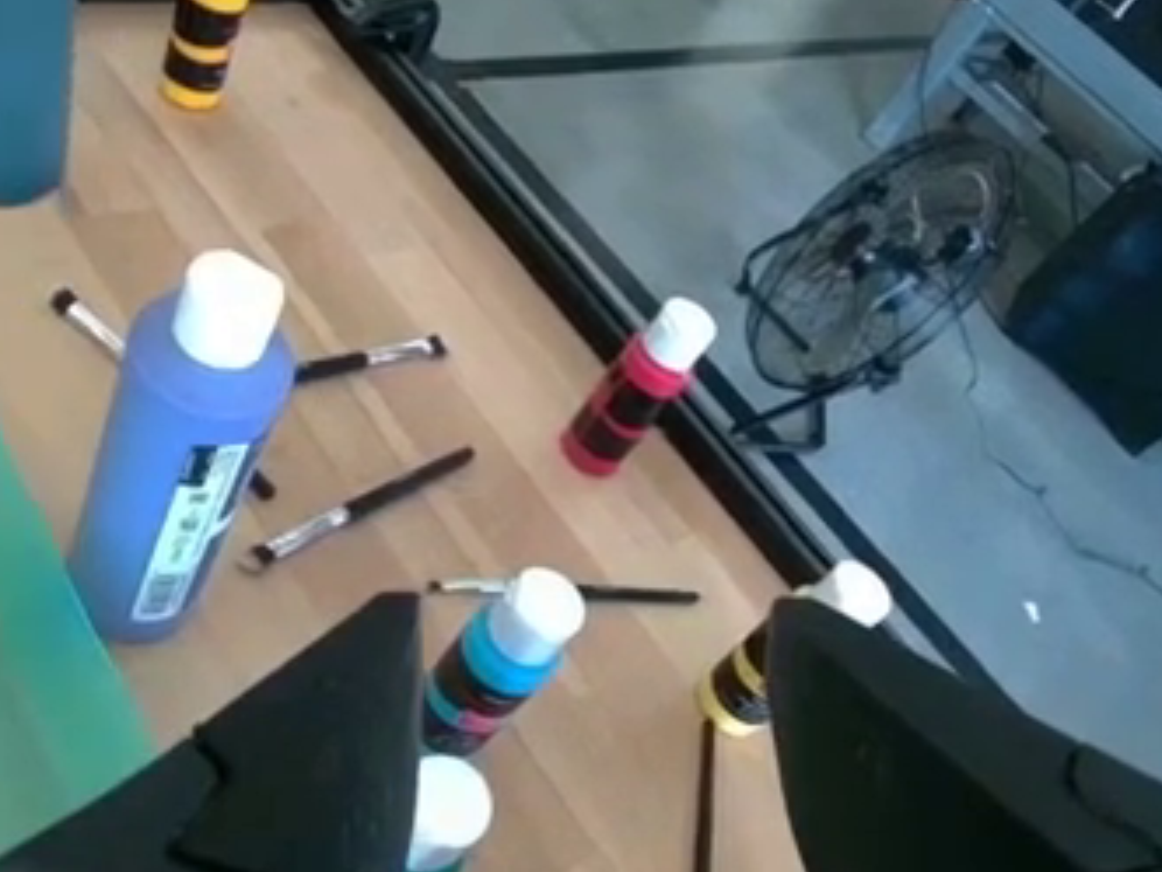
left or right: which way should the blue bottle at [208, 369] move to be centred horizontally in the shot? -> Right.
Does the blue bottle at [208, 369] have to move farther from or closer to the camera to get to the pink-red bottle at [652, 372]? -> Farther.
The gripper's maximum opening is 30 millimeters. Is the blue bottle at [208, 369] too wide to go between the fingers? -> Yes.
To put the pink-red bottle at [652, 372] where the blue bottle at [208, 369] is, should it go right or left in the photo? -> Left.
